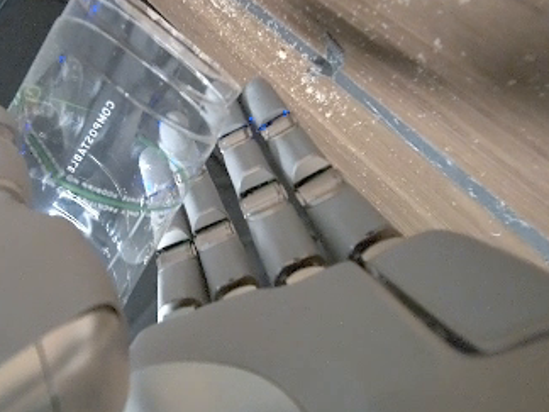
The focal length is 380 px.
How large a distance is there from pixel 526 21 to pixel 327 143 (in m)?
0.247

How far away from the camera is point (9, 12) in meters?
0.668

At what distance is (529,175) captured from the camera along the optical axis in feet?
0.545

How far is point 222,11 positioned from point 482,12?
0.722 feet

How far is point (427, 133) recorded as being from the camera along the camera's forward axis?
0.199m

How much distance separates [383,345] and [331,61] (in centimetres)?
18.1

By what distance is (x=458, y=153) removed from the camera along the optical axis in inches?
7.61

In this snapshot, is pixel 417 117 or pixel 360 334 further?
pixel 417 117

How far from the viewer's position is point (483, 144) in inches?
6.78

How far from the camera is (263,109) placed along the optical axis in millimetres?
143

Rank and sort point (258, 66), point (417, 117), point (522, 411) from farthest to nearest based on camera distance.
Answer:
point (258, 66) → point (417, 117) → point (522, 411)

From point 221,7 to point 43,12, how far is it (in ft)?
1.901

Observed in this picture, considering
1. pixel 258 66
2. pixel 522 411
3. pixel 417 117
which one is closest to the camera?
pixel 522 411

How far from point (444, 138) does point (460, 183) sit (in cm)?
3.5

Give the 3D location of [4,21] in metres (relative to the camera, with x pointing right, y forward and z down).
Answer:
(-0.565, 0.670, -0.362)

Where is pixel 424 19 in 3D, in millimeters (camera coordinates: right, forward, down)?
(45, 137, -55)

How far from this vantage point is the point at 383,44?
16.6 centimetres

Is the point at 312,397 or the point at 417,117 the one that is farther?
the point at 417,117

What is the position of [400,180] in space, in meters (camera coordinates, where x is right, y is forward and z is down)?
(0.078, 0.283, -0.016)

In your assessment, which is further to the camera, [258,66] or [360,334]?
[258,66]

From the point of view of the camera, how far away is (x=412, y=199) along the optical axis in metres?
0.293

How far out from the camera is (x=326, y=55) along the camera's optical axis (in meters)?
0.216

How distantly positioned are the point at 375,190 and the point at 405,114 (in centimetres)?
15.6
